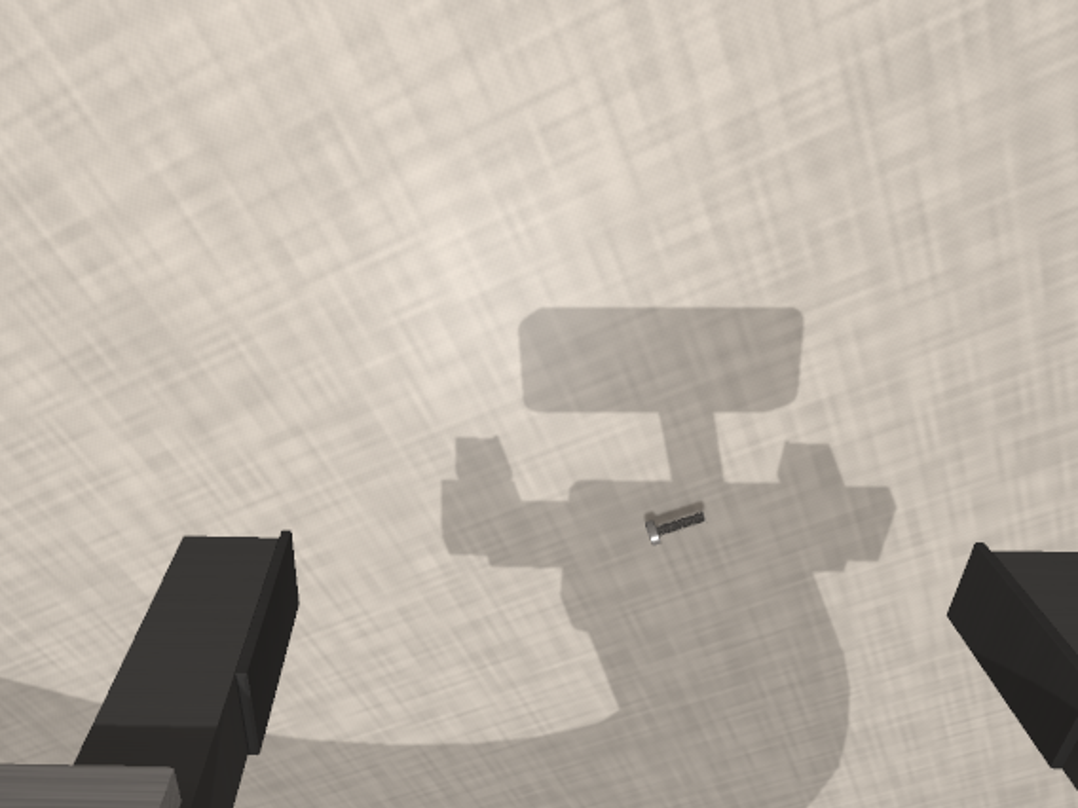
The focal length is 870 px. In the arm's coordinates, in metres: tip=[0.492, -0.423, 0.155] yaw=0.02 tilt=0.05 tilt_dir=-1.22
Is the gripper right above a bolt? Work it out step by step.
Bolt: at (670, 526)
Spot straight below the gripper: (534, 179)
Offset right in the image ≈ 0.058 m
Offset up in the image ≈ -0.128 m
Image right, in the arm's axes = (cos(yaw), sin(yaw)) = (cos(0.02), sin(0.02)) = (1.000, 0.020)
Image up, in the arm's axes = (-sin(yaw), cos(yaw)) = (-0.020, 1.000)
Move = offset right · image right + offset up · image up = 0.058 · (1.000, 0.020) + (-0.128) · (-0.020, 1.000) = (0.061, -0.127) m
Target = tip + move = (0.492, -0.423) + (0.061, -0.127) = (0.553, -0.550) m
Length of the move = √(0.061² + (-0.127)²) = 0.141 m
Lined up (within 0.02 m)? 0.141 ≥ 0.02, so no
